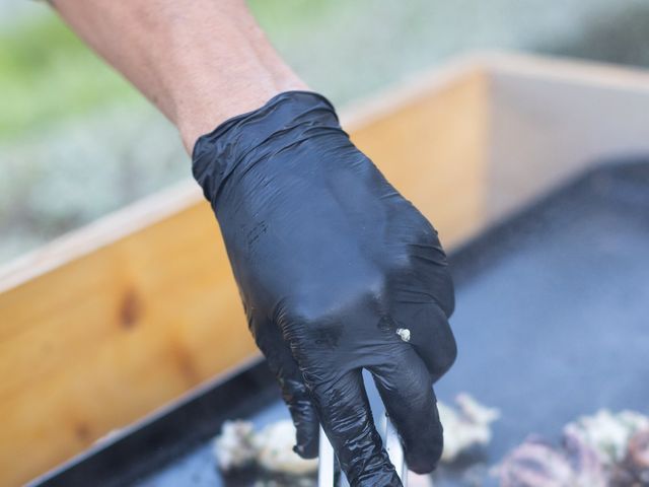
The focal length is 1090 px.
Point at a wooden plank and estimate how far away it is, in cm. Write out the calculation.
Position in the image: (437, 149)
Edges: (431, 80), (449, 247)
Span in pixels = sqrt((449 - 431)^2 + (247 - 80)^2) = 168 px
Actual span: about 13.0 cm
Depth = focal length * actual span / span in pixels = 1090 * 13.0 / 168 = 84.3 cm
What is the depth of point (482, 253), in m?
0.799
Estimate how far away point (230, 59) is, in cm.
52.1
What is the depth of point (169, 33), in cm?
53.1
